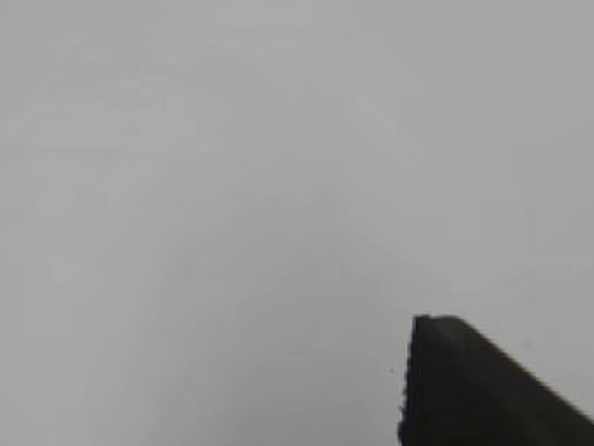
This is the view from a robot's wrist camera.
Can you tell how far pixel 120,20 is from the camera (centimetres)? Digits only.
49.1
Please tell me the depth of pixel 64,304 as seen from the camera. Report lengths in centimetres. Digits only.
38.4
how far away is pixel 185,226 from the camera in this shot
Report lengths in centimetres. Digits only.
41.5
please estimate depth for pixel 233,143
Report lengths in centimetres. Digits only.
44.8
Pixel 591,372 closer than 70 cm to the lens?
Yes.
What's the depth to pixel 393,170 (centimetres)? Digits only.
44.7
